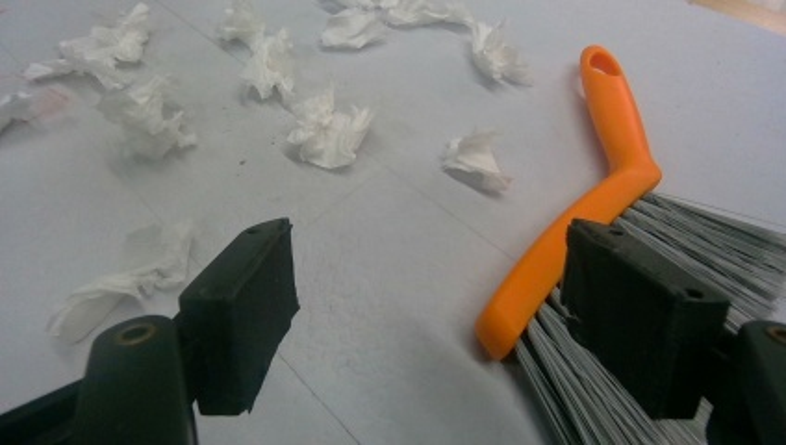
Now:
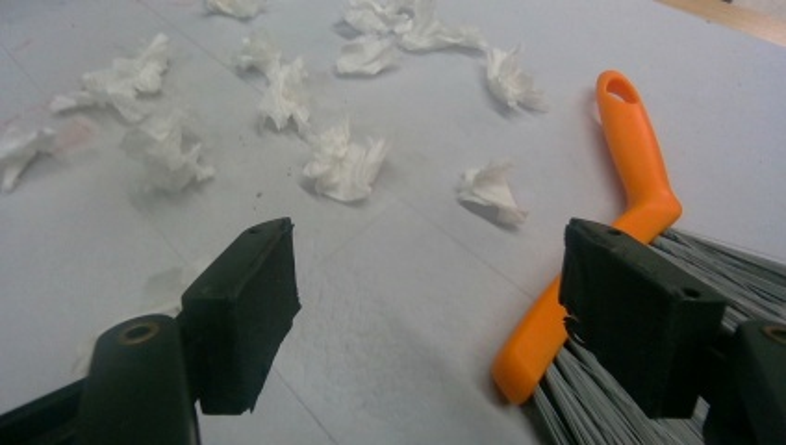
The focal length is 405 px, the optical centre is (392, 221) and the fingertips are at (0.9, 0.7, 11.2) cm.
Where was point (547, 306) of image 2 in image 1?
[527, 267]
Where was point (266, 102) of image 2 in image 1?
[249, 72]
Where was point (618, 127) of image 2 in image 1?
[601, 98]
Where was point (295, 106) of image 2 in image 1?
[279, 76]
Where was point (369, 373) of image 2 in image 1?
[353, 332]
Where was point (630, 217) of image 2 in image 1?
[611, 182]
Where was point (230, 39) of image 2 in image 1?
[213, 10]
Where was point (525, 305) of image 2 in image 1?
[508, 267]
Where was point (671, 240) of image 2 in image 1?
[651, 203]
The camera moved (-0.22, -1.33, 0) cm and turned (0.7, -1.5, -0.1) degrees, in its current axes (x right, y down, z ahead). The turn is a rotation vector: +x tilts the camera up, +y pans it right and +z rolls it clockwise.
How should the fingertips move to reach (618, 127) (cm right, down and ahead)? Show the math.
Same point in image 1: (601, 98)
Lens distortion: small
Corrected for the turn = (601, 98) rotated by (-0.7, 1.5, 0.1) degrees = (614, 102)
Disparity in y = 102 - 127 = -25 px
Pixels from centre = 102 - 221 = -119 px
Depth = (focal length × move down - pixels from centre × move ahead) / disparity = (405 × (-1.33) - (-119) × 0) / (-25) = (-538.65 - 0) / (-25) = -538.65 / (-25) = 21.5 cm
Right of the camera ≈ 12.1 cm
Down from the camera ≈ -5.1 cm
Offset = (right, down, depth) - fingertips = (12.1, -5.1, 21.5) - (0.9, 0.7, 11.2) = (11.2, -5.8, 10.3) cm
If I closed now, would that point be between the fingertips? no
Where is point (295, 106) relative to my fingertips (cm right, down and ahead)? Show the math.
Same point in image 1: (279, 76)
Lens distortion: small
Corrected for the turn = (279, 76) rotated by (-0.7, 1.5, 0.1) degrees = (291, 82)
Disparity in y = 82 - 106 = -24 px
Pixels from centre = 82 - 221 = -139 px
Depth = (focal length × move down - pixels from centre × move ahead) / disparity = (405 × (-1.33) - (-139) × 0) / (-24) = (-538.65 - 0) / (-24) = -538.65 / (-24) = 22.4 cm
Right of the camera = (x - centre x) × depth / focal length = (295 - 392) × 22.4 / 405 = -5.4 cm
Down from the camera = (y - centre y) × depth / focal length = (106 - 221) × 22.4 / 405 = -6.4 cm
Offset = (right, down, depth) - fingertips = (-5.4, -6.4, 22.4) - (0.9, 0.7, 11.2) = (-6.3, -7.1, 11.2) cm
If I closed now, would that point be between the fingertips? no
